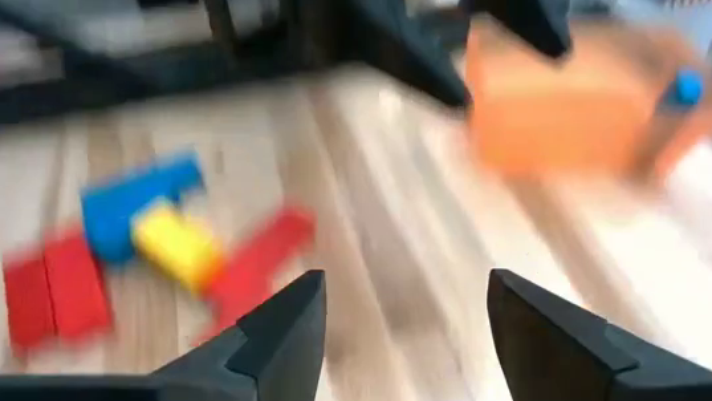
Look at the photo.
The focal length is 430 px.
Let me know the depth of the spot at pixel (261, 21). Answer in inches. The spot at pixel (261, 21) sits about 7.1 in away.
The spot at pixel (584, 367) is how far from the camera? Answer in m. The camera is 0.064 m from the spot at pixel (584, 367).
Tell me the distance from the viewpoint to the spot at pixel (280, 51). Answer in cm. Depth: 20.2 cm.
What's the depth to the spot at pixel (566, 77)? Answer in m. Estimated at 0.405 m.
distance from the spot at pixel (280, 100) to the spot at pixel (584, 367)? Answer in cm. I get 40.4 cm.
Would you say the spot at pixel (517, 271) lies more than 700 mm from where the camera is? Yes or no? no
